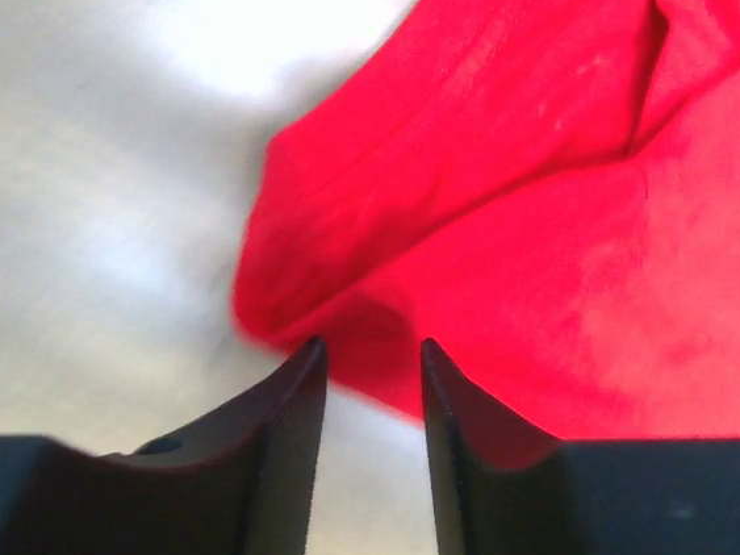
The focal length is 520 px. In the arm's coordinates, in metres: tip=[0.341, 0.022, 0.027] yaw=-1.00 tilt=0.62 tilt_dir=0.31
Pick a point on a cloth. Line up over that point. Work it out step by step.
Cloth: at (554, 186)
Going straight down, the gripper lands at: (367, 342)
Offset right in the image ≈ 0.052 m
Offset up in the image ≈ 0.046 m
Image right, in the arm's axes = (cos(yaw), sin(yaw)) = (cos(-1.00), sin(-1.00)) = (0.540, -0.841)
Image up, in the arm's axes = (-sin(yaw), cos(yaw)) = (0.841, 0.540)
Move = offset right × image right + offset up × image up = 0.052 × (0.540, -0.841) + 0.046 × (0.841, 0.540) = (0.067, -0.019) m
Goal = tip + move = (0.341, 0.022) + (0.067, -0.019) = (0.408, 0.003) m
Distance to move = √(0.067² + (-0.019)²) = 0.070 m
Lined up before moving (within 0.02 m)? 0.070 ≥ 0.02, so no
